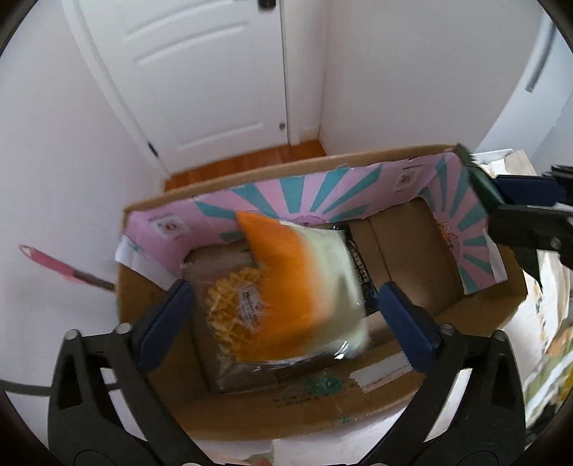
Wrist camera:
From the camera, how far is the spot at [330, 259]? Around 156 mm.
Using depth, how far is the spot at [414, 385] from the spot at [365, 108]? Straight line: 782 mm.
Point to the open cardboard box, then give the depth in mm. [322, 161], 151 mm
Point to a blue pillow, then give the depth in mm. No blue pillow in view, so I can't say.
